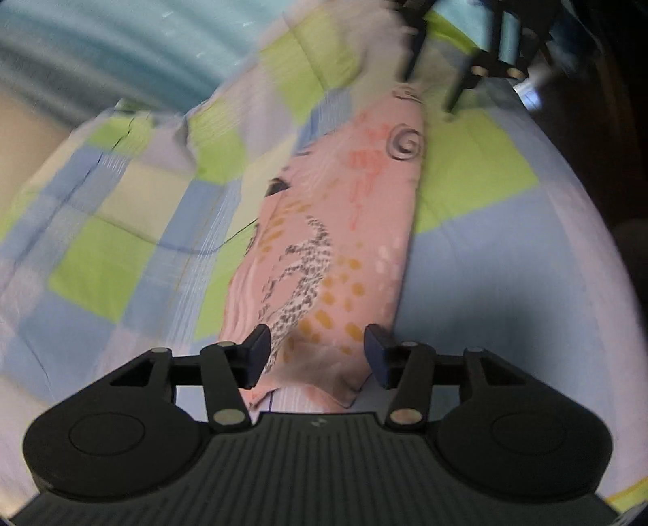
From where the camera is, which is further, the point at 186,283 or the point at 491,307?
the point at 186,283

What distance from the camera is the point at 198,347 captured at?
0.358m

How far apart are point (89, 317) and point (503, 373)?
51.1cm

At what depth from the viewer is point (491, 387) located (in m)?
0.066

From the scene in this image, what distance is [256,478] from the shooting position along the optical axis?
0.044 meters

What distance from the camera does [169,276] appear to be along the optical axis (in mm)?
479

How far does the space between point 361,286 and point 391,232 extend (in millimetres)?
39

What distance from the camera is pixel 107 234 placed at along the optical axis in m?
0.451

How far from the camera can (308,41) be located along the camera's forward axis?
16.28 inches

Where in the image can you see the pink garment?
[336, 243]

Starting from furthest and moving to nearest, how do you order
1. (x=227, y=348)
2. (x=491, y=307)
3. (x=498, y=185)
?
(x=498, y=185) > (x=491, y=307) > (x=227, y=348)

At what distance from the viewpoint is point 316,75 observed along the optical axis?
435mm

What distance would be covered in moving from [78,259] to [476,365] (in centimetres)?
56.0

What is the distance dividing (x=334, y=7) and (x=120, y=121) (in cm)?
56.1

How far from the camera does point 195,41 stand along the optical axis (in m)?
0.557

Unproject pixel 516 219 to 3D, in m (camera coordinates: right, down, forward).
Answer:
(0.104, -0.025, 0.137)

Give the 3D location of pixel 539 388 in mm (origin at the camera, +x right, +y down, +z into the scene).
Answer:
(58, 33, 61)

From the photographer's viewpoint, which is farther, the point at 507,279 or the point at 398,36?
the point at 398,36
